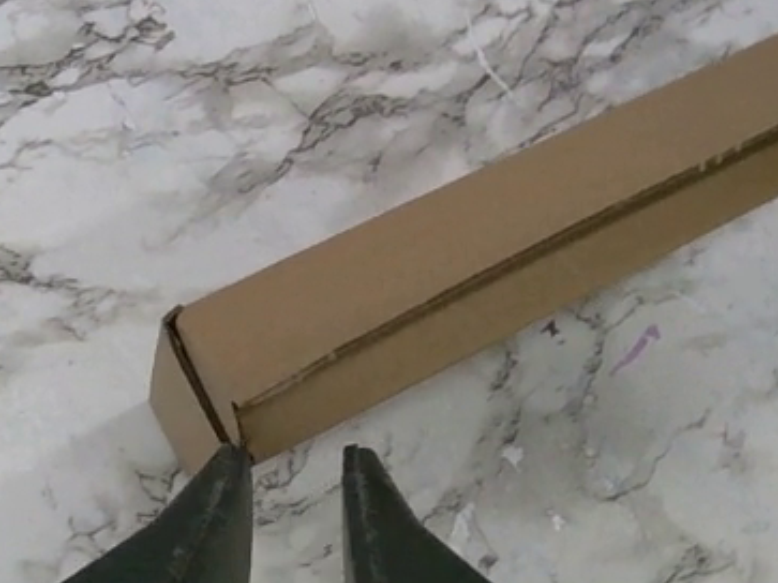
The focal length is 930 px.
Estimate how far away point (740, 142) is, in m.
0.19
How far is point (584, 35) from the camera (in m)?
0.34
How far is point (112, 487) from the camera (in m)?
0.29
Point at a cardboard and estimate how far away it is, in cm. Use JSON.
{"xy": [322, 335], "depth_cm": 16.8}
